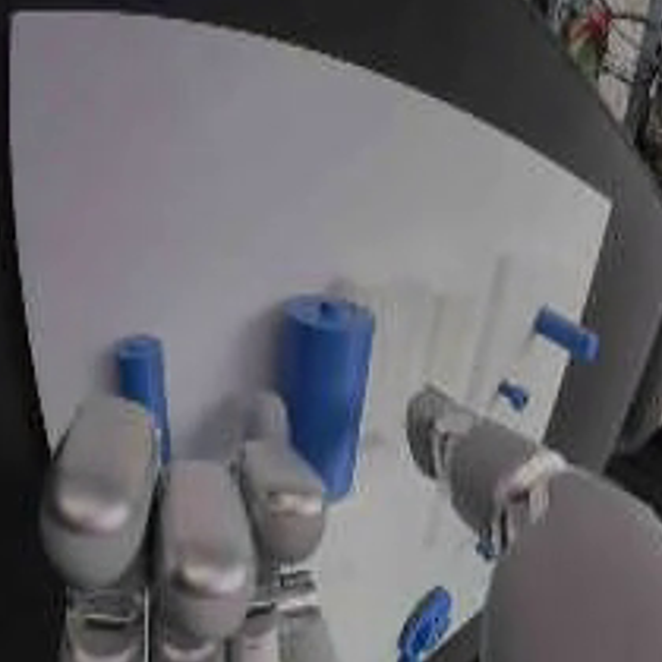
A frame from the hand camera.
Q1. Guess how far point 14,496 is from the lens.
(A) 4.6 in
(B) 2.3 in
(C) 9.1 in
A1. (A) 4.6 in

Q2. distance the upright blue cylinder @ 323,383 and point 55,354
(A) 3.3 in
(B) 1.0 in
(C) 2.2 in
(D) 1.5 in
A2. (A) 3.3 in

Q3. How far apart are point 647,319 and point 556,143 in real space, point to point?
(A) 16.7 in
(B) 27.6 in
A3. (A) 16.7 in

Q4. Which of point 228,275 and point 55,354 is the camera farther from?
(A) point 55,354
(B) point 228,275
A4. (B) point 228,275

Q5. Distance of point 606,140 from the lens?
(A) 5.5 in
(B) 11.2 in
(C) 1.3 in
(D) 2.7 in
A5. (B) 11.2 in

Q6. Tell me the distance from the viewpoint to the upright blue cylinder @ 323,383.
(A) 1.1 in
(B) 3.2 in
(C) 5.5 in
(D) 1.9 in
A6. (C) 5.5 in

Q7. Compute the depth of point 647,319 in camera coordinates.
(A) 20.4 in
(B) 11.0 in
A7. (A) 20.4 in

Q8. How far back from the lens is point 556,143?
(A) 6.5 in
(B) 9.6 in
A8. (B) 9.6 in

